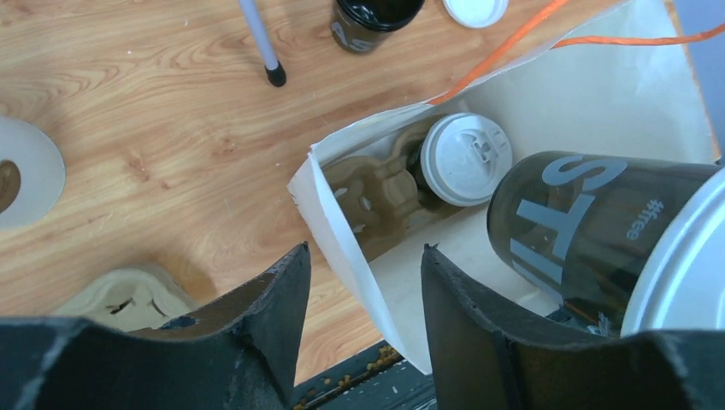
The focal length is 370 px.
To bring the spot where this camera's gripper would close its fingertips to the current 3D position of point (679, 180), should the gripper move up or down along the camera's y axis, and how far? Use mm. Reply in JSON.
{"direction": "up", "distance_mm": 27}

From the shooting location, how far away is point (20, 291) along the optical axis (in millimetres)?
347

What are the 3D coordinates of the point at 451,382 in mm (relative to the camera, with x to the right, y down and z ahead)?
(21, 45, 95)

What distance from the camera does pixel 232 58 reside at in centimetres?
39.7

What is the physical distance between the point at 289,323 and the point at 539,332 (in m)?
0.07

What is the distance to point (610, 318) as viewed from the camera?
0.13 meters

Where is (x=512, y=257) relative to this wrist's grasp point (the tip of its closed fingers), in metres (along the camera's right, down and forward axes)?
(0.071, 0.006, 0.029)

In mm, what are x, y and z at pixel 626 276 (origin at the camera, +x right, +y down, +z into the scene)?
(83, 22, 118)

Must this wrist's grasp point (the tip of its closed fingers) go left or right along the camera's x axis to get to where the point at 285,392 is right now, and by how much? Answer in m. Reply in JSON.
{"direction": "left", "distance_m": 0.022}

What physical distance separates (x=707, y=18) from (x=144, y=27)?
31.20 inches

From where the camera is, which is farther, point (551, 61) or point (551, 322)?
point (551, 61)

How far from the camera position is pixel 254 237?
403 mm

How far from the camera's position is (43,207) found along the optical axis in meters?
0.34

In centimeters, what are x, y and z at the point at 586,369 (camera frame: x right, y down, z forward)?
(2.6, 1.9, 4.4)

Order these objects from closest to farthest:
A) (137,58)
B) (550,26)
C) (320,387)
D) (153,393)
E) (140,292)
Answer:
1. (153,393)
2. (140,292)
3. (137,58)
4. (320,387)
5. (550,26)

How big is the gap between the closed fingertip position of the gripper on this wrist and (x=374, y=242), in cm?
25.9

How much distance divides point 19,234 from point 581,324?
464 mm

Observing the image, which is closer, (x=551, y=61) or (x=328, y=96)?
(x=551, y=61)

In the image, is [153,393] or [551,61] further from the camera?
[551,61]

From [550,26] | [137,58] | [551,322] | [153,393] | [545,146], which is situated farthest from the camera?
[550,26]

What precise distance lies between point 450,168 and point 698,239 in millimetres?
238

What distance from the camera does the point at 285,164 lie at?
0.41 metres

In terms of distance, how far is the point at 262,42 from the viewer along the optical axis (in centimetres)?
34.9

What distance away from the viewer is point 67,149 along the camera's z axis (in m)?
0.36

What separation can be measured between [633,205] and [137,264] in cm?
41.4

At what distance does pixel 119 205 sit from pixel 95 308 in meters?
0.11

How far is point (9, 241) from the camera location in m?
0.34
